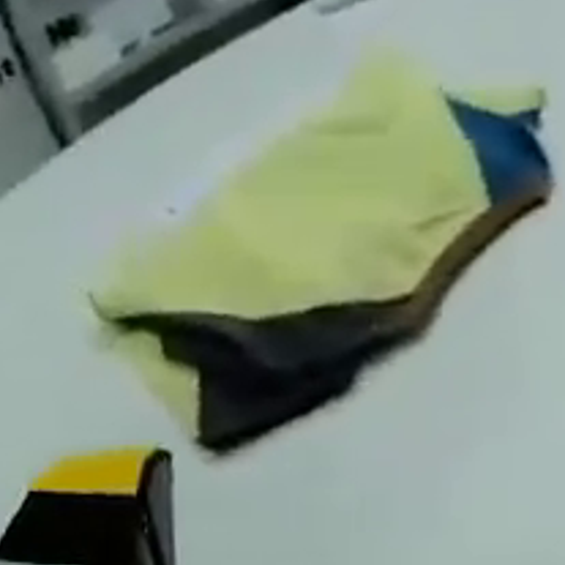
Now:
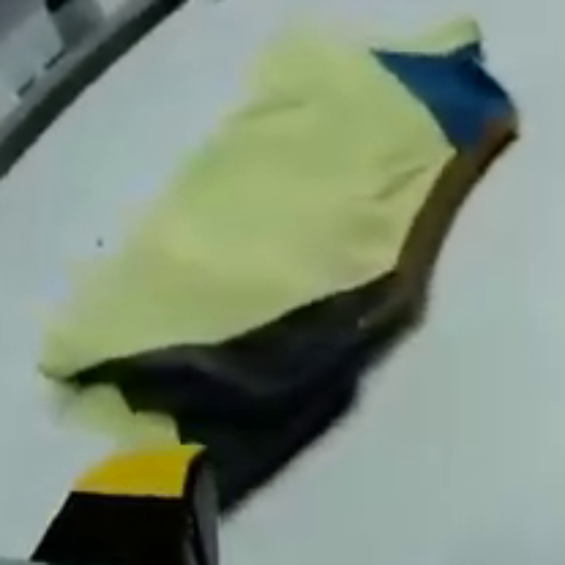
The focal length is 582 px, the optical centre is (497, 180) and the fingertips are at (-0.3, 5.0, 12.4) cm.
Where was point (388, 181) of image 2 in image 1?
[429, 216]
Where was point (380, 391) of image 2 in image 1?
[377, 387]
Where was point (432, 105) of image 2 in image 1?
[482, 158]
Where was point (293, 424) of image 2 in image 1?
[292, 397]
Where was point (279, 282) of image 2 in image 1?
[315, 279]
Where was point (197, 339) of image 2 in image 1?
[233, 312]
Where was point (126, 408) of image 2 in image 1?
[162, 354]
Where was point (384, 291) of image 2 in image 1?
[398, 308]
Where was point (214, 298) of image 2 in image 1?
[255, 281]
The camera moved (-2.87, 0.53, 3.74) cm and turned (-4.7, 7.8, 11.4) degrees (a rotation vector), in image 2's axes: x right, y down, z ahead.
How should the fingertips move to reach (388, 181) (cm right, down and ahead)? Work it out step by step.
Match in image 1: (429, 216)
Lens distortion: small
Without the rotation = (429, 216) rotated by (4.7, -7.8, -11.4) degrees = (352, 190)
Parallax in x = 352 - 388 = -36 px
Pixels from centre = 352 - 497 = -145 px
Depth = (focal length · move right - pixels from centre · move ahead) / parallax = (582 · (-2.87) - (-145) · 3.74) / (-36) = (-1670.34 - (-542.3)) / (-36) = -1128.04 / (-36) = 31.3 cm
Right of the camera = (x - centre x) · depth / focal length = (388 - 497) · 31.3 / 582 = -5.9 cm
Down from the camera = (y - centre y) · depth / focal length = (181 - 180) · 31.3 / 582 = 0.1 cm
From the fingertips = (right, down, depth) - fingertips = (-5.9, 0.1, 31.3) - (-0.3, 5.0, 12.4) = (-5.6, -4.9, 18.9) cm
Between the fingers? no
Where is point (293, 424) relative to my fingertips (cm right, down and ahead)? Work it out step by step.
Match in image 1: (292, 397)
Lens distortion: too large to triangulate
Depth ≈ 21.0 cm
Right of the camera ≈ -8.2 cm
Down from the camera ≈ 9.9 cm
From the fingertips = (right, down, depth) - fingertips = (-8.2, 9.9, 21.0) - (-0.3, 5.0, 12.4) = (-7.9, 4.9, 8.6) cm
Between the fingers? no
